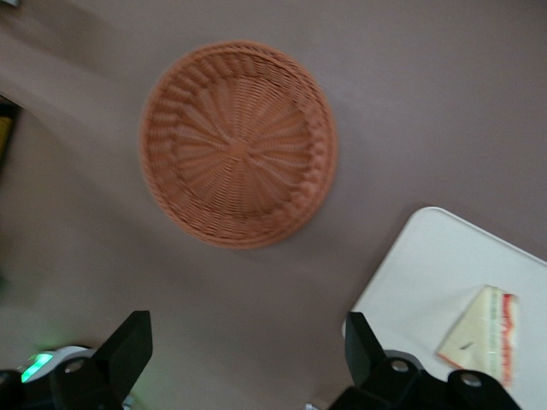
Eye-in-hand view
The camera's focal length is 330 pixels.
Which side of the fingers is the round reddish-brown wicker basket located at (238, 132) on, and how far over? Close to 4.4 centimetres to the left.
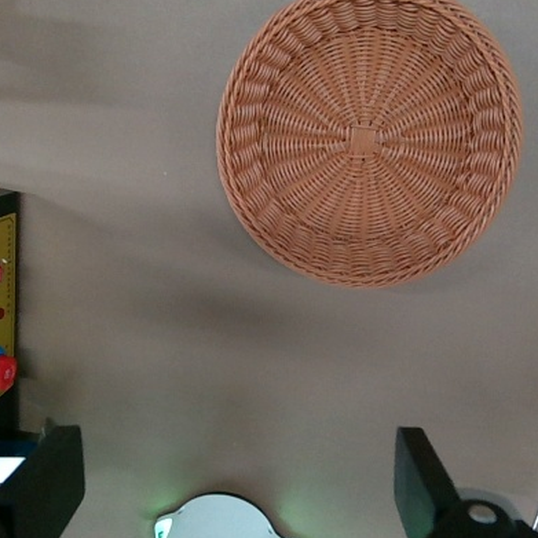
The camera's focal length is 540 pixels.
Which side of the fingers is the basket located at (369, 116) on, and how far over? Close to 10.3 centimetres to the right.
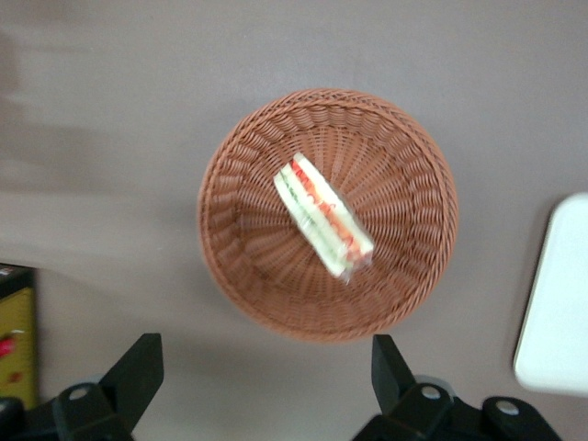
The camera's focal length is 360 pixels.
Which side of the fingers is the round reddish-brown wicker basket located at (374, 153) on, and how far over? Close to 10.7 centimetres to the right.
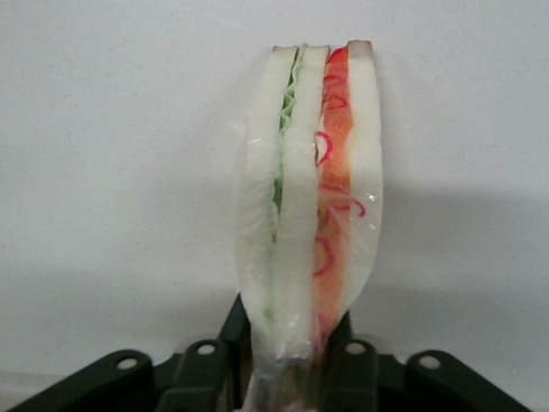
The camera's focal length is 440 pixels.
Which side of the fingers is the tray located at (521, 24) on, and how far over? Close to 10.4 centimetres to the right.
